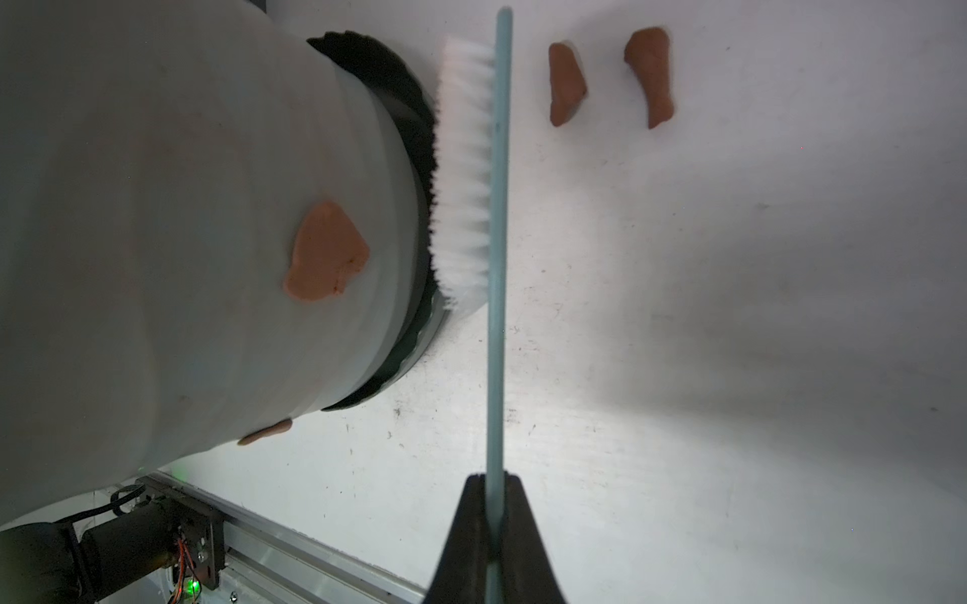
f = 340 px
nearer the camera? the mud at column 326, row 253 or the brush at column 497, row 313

The brush.

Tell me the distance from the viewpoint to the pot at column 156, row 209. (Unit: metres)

~0.094m.

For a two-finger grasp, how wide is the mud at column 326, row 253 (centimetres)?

~2.7cm.

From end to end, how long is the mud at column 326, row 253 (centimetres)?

~3.9cm.

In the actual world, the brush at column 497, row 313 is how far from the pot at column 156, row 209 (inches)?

~3.9in.

